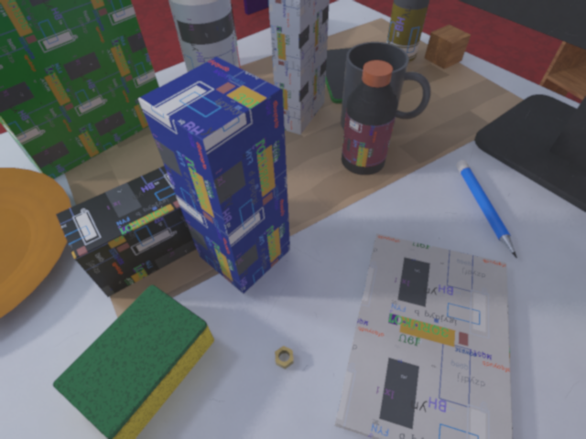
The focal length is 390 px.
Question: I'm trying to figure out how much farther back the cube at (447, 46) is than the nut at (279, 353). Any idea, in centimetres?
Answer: 27 cm

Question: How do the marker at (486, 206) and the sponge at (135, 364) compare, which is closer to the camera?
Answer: the sponge

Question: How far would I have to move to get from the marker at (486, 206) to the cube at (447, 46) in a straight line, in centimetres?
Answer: 31 cm

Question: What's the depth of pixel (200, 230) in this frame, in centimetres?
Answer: 35 cm

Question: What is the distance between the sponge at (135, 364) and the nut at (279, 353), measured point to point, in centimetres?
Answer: 12 cm

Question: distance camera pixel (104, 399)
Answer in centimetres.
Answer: 29 cm

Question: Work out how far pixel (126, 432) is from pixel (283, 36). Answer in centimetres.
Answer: 41 cm

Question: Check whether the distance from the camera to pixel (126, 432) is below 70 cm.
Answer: yes

